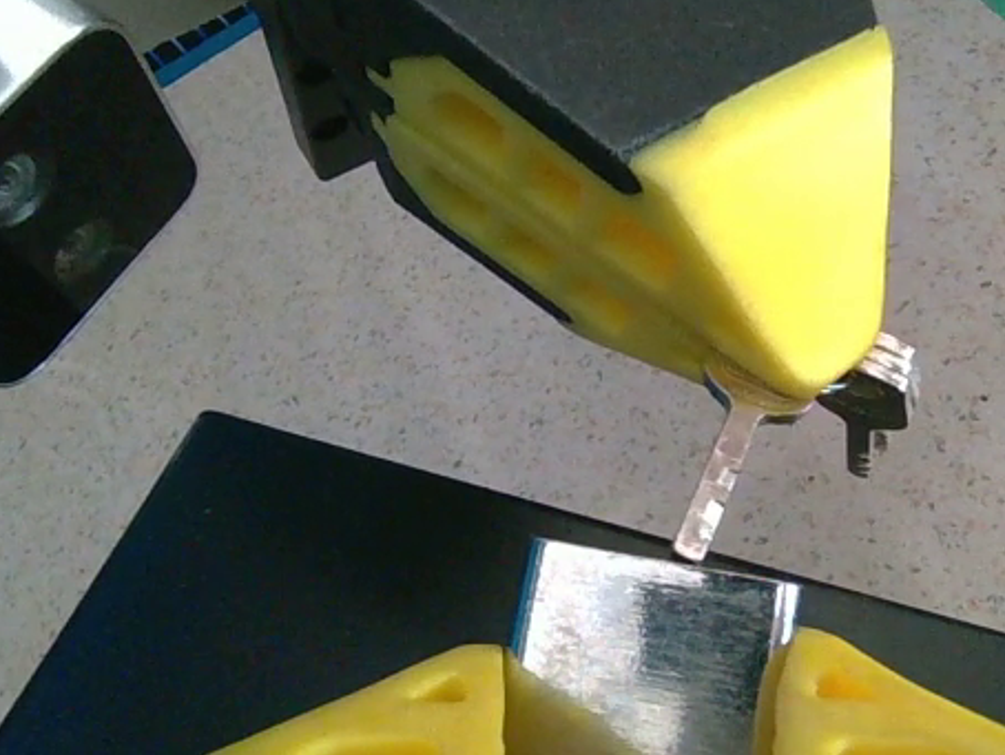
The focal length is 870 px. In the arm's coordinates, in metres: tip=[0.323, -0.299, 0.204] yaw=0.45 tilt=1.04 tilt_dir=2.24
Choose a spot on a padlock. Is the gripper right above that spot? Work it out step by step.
Padlock: at (658, 654)
Where the gripper would land: (635, 702)
Offset right in the picture ≈ 0.006 m
Offset up in the picture ≈ 0.003 m
Picture right, in the arm's axes = (cos(yaw), sin(yaw)) = (cos(0.45), sin(0.45)) = (0.900, 0.435)
Picture up, in the arm's axes = (-sin(yaw), cos(yaw)) = (-0.435, 0.900)
Move = offset right * picture right + offset up * picture up = 0.006 * (0.900, 0.435) + 0.003 * (-0.435, 0.900) = (0.004, 0.005) m
Target = tip + move = (0.323, -0.299) + (0.004, 0.005) = (0.327, -0.294) m
Length of the move = sqrt(0.004^2 + 0.005^2) = 0.006 m
Lined up (within 0.02 m)? 0.006 < 0.02, so yes
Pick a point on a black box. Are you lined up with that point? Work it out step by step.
Black box: at (249, 565)
Where the gripper would land: (635, 702)
Offset right in the picture ≈ -0.070 m
Offset up in the picture ≈ 0.027 m
Picture right, in the arm's axes = (cos(yaw), sin(yaw)) = (cos(0.45), sin(0.45)) = (0.900, 0.435)
Picture up, in the arm's axes = (-sin(yaw), cos(yaw)) = (-0.435, 0.900)
Move = offset right * picture right + offset up * picture up = -0.070 * (0.900, 0.435) + 0.027 * (-0.435, 0.900) = (-0.075, -0.006) m
Target = tip + move = (0.323, -0.299) + (-0.075, -0.006) = (0.248, -0.305) m
Length of the move = sqrt((-0.075)^2 + (-0.006)^2) = 0.075 m
Lined up (within 0.02 m)? 0.075 >= 0.02, so no
